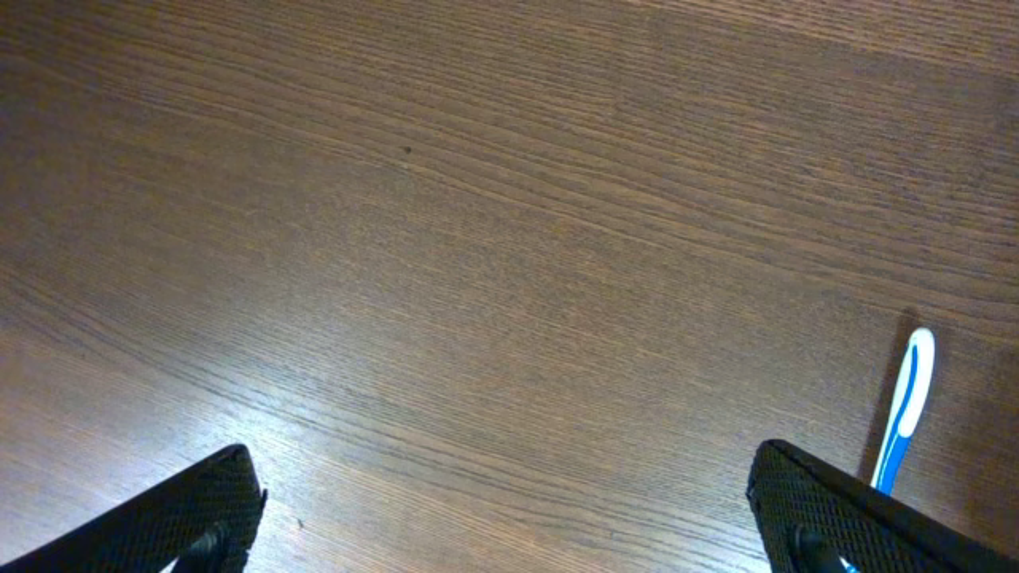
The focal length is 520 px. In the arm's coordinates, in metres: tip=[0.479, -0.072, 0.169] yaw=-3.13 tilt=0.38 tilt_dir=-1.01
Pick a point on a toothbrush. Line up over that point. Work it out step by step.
Toothbrush: at (917, 360)
Spot straight below the gripper: (580, 309)
Gap right in the picture: about 0.153 m
Gap up in the picture: about -0.016 m
Picture right, in the arm's axes = (cos(yaw), sin(yaw)) = (cos(-3.13), sin(-3.13)) = (-1.000, -0.012)
Picture up, in the arm's axes = (-sin(yaw), cos(yaw)) = (0.012, -1.000)
Move = gap right * picture right + gap up * picture up = 0.153 * (-1.000, -0.012) + (-0.016) * (0.012, -1.000) = (-0.153, 0.014) m
Goal = tip + move = (0.479, -0.072) + (-0.153, 0.014) = (0.326, -0.058) m
Length of the move = sqrt((-0.153)^2 + 0.014^2) = 0.154 m
Lined up already (within 0.02 m)? 0.154 >= 0.02, so no
